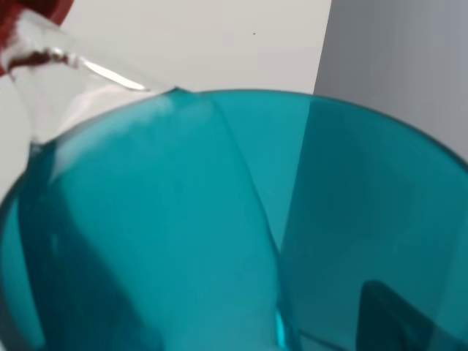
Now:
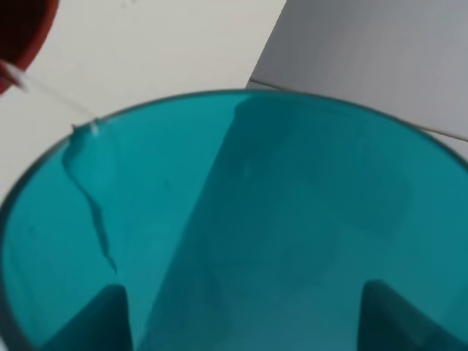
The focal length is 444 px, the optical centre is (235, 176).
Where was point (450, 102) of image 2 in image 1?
out of view
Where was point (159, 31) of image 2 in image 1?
out of view
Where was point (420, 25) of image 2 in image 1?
out of view
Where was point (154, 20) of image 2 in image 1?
out of view
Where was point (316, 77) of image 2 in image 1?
out of view
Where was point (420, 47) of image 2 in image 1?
out of view
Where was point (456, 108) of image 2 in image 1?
out of view
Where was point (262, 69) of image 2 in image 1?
out of view
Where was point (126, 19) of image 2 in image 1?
out of view
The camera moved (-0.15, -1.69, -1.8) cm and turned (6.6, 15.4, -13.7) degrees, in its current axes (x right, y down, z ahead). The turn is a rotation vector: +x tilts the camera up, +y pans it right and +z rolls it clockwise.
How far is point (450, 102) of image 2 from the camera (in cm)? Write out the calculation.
In image 1: out of view, so can't triangulate
Depth ≈ 51.9 cm
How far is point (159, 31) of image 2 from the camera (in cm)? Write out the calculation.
In image 1: out of view, so can't triangulate
Depth ≈ 29.7 cm
